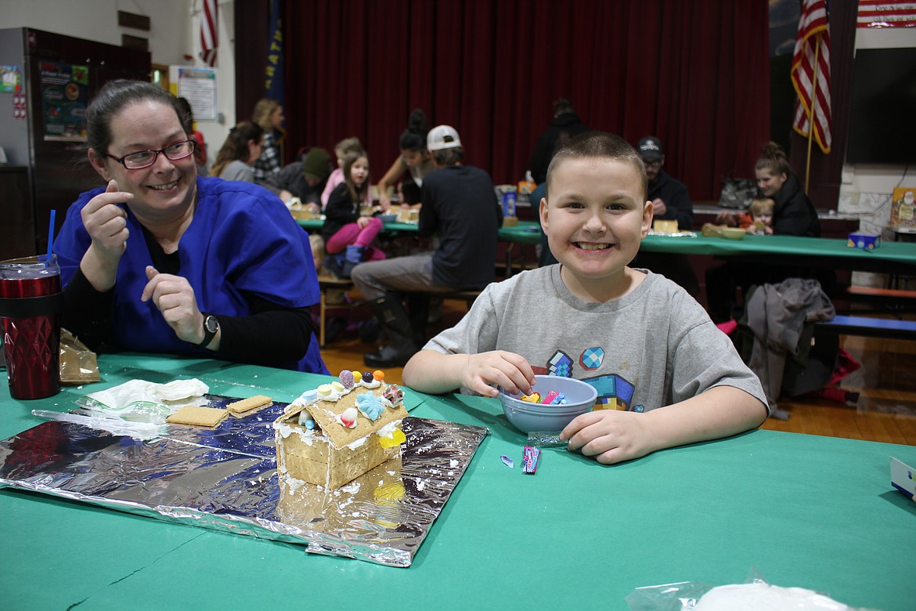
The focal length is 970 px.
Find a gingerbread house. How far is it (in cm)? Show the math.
Pixel: (340, 430)
Endpoints: (276, 464), (403, 395)
Span in pixels = √((403 − 276)² + (464 − 395)²) = 145 px
Real span ≈ 16.1 cm
Depth = focal length × real span / span in pixels = 970 × 16.1 / 145 = 107.7 cm
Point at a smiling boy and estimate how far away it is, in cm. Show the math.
Pixel: (599, 322)
Endpoints: (542, 200), (701, 439)
Span in pixels = √((701 − 542)² + (439 − 200)²) = 287 px
Real span ≈ 40.8 cm
Depth = focal length × real span / span in pixels = 970 × 40.8 / 287 = 137.9 cm
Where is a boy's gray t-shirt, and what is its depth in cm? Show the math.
Pixel: (605, 339)
Endpoints: (443, 330), (757, 377)
Span in pixels = √((757 − 443)² + (377 − 330)²) = 317 px
Real span ≈ 45.9 cm
Depth = focal length × real span / span in pixels = 970 × 45.9 / 317 = 140.5 cm
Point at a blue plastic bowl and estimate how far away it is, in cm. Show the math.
Pixel: (549, 412)
Endpoints: (506, 415), (597, 392)
Span in pixels = √((597 − 506)² + (415 − 392)²) = 94 px
Real span ≈ 11.7 cm
Depth = focal length × real span / span in pixels = 970 × 11.7 / 94 = 120.7 cm
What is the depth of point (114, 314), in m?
1.584
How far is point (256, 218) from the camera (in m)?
1.599
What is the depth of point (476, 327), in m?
1.457
